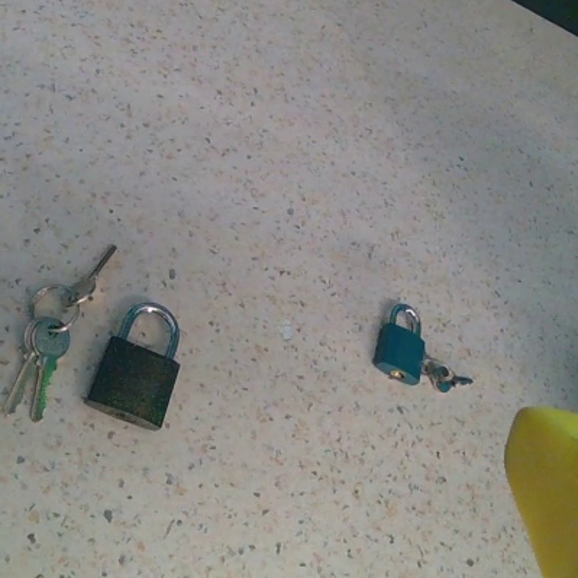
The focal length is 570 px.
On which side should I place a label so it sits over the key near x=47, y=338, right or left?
left
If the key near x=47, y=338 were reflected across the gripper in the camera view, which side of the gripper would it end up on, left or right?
right
